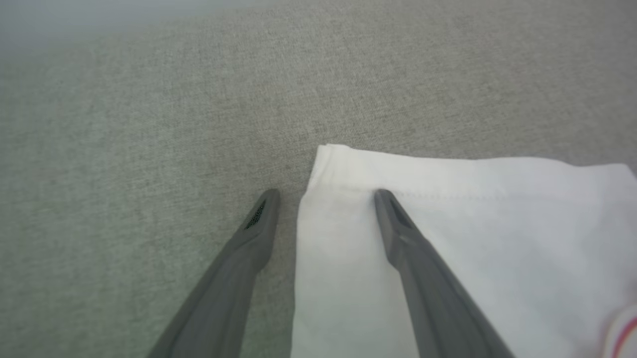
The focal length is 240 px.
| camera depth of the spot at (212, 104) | 4.3 in. |
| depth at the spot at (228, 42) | 4.8 in. |
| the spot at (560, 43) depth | 5.4 in. |
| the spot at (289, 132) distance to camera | 4.3 in. |
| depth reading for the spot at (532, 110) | 4.7 in. |
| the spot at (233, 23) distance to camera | 5.0 in. |
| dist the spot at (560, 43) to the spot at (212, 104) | 8.0 in. |
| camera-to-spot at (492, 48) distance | 5.2 in. |
